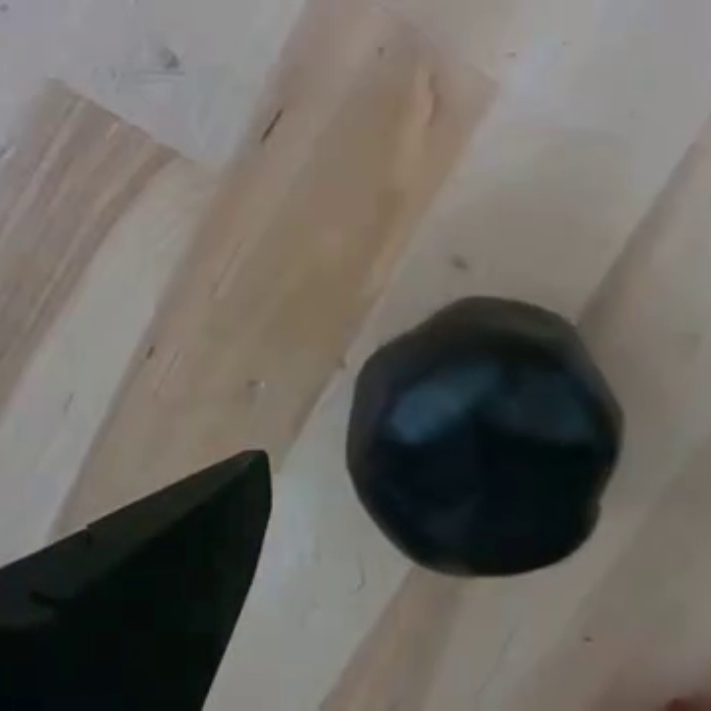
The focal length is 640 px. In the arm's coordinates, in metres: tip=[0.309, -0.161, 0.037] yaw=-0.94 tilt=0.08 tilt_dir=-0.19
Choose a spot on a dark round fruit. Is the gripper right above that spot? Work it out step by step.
Dark round fruit: at (484, 435)
Spot straight below the gripper: (499, 461)
Offset right in the image ≈ -0.003 m
Offset up in the image ≈ 0.005 m
Image right, in the arm's axes = (cos(yaw), sin(yaw)) = (cos(-0.94), sin(-0.94)) = (0.590, -0.808)
Image up, in the arm's axes = (-sin(yaw), cos(yaw)) = (0.808, 0.590)
Move = offset right × image right + offset up × image up = -0.003 × (0.590, -0.808) + 0.005 × (0.808, 0.590) = (0.002, 0.005) m
Target = tip + move = (0.309, -0.161) + (0.002, 0.005) = (0.311, -0.156) m
Distance to move = √(0.002² + 0.005²) = 0.005 m
Lined up (within 0.02 m)? 0.005 < 0.02, so yes
